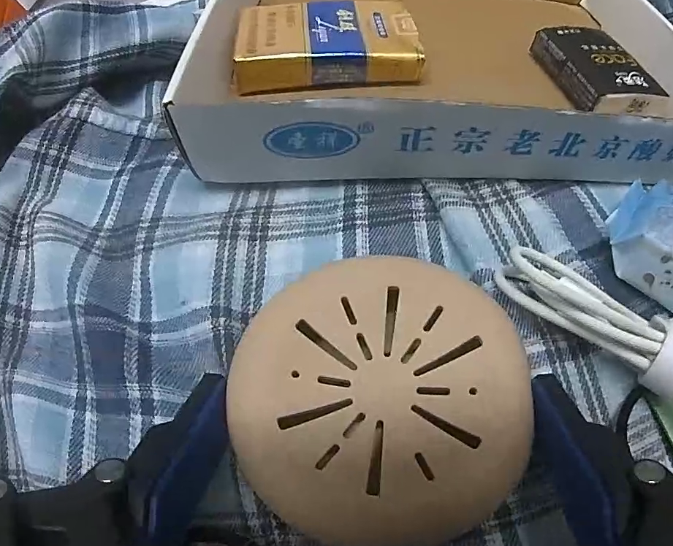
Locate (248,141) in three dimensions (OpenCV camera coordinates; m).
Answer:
(-0.030, -0.044, 0.144)

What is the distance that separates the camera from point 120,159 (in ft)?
0.590

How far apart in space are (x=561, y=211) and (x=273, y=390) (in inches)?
4.83

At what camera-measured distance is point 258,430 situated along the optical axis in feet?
0.336

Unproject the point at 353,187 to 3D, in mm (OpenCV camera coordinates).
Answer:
(6, -32, 164)

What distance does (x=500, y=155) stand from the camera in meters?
0.149

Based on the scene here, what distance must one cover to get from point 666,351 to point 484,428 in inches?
2.26

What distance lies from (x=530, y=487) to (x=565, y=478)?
2.8cm

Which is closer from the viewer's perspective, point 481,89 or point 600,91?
point 600,91

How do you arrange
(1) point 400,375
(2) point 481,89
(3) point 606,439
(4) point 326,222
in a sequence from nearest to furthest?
(3) point 606,439
(1) point 400,375
(4) point 326,222
(2) point 481,89

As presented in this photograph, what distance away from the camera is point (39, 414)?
0.395 ft

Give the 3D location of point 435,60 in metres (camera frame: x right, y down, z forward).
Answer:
(0.049, -0.108, 0.206)

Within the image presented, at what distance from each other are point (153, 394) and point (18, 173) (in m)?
0.122

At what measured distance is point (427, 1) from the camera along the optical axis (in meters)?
0.241

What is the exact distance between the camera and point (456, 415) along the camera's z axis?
0.099 m

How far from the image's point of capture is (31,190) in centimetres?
15.9

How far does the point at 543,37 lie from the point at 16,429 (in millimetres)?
291

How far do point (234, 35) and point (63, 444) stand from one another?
189 millimetres

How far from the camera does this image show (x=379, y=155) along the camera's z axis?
0.150 m

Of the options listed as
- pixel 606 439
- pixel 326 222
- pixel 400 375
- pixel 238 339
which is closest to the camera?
pixel 606 439

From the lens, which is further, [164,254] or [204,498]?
[164,254]

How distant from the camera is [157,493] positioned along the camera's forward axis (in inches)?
2.85

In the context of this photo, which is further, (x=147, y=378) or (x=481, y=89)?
(x=481, y=89)
